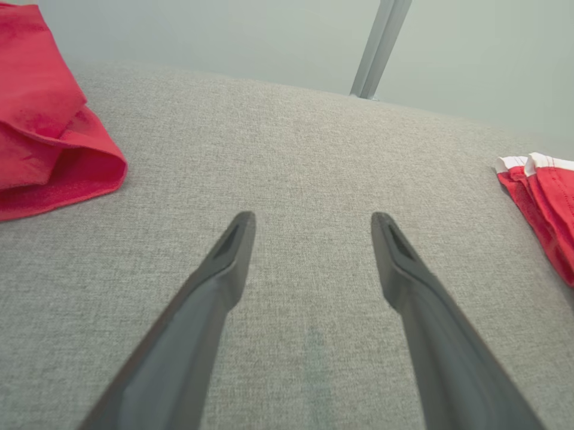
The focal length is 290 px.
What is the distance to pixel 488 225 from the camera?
21.7cm

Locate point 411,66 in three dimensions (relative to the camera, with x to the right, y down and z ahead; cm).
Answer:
(32.1, -38.3, 70.7)

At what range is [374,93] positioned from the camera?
74.6 cm

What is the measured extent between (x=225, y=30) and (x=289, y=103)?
397 mm

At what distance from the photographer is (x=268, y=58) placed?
2.057ft

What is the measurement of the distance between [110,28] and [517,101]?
1.108 metres

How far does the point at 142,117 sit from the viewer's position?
226 millimetres

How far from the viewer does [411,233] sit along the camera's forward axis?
19.4 centimetres

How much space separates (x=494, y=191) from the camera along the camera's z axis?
25.5cm

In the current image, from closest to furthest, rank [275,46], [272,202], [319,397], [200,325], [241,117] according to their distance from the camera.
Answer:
[200,325] < [319,397] < [272,202] < [241,117] < [275,46]

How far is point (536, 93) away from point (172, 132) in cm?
111.5

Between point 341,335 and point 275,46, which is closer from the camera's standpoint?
point 341,335

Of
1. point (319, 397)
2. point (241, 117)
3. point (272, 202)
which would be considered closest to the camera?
point (319, 397)

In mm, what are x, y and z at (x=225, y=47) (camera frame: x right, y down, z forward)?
(-128, -350, 594)

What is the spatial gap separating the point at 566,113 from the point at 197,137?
1292mm

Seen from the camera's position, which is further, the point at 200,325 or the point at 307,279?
the point at 307,279

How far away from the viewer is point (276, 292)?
14.9 centimetres

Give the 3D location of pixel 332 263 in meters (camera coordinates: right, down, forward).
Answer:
(0.027, 0.028, 0.167)

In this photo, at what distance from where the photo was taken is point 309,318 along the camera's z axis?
0.144m

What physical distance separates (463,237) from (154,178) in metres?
0.215

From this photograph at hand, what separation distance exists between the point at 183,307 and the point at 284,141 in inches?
7.47

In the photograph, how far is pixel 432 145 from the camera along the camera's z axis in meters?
0.287
